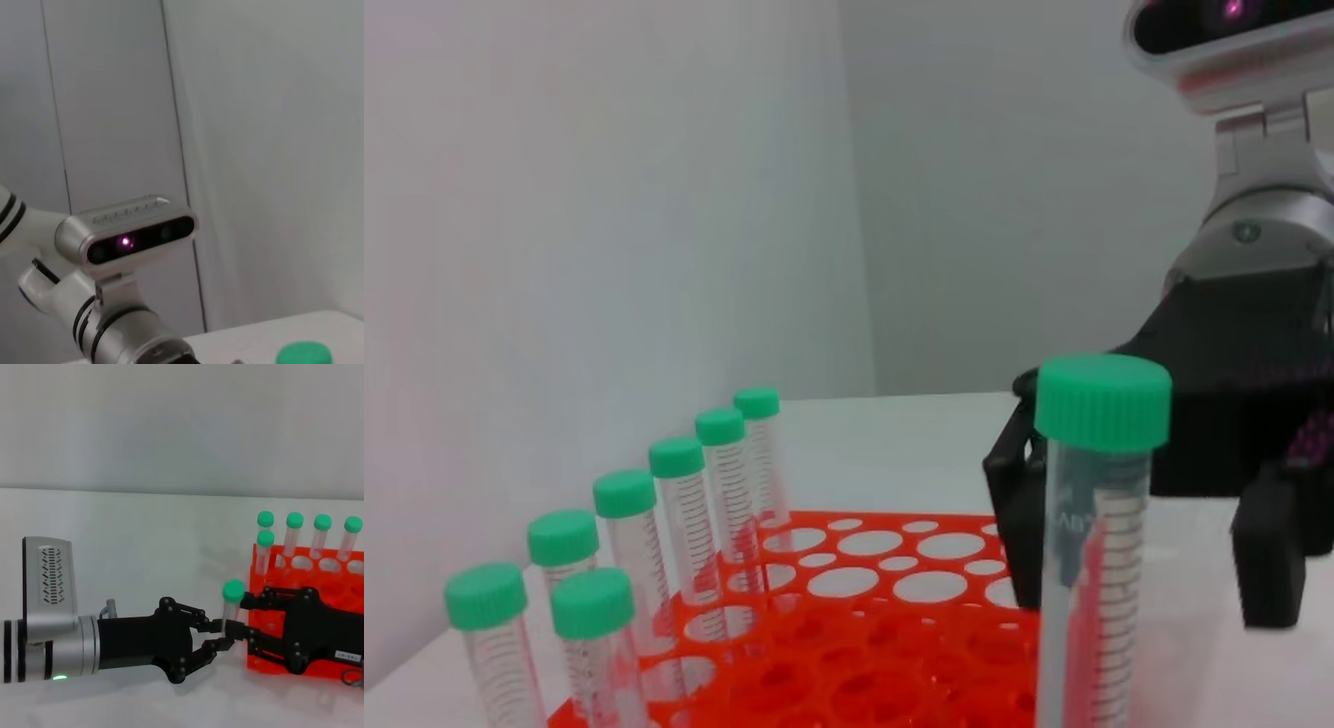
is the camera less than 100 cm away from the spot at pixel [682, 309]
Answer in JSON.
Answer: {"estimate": true}
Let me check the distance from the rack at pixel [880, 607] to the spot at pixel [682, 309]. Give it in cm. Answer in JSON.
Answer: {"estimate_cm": 44}
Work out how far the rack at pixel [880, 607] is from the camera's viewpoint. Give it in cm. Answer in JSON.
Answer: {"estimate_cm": 35}
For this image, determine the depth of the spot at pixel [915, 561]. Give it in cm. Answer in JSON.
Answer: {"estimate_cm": 38}
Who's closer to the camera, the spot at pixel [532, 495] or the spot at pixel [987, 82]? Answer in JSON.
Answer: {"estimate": "spot at pixel [532, 495]"}
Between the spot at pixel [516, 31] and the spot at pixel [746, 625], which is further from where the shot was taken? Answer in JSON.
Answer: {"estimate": "spot at pixel [516, 31]"}
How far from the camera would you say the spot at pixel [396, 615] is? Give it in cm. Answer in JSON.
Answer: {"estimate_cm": 49}
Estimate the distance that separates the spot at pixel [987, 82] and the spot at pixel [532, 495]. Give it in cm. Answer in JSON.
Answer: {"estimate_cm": 68}
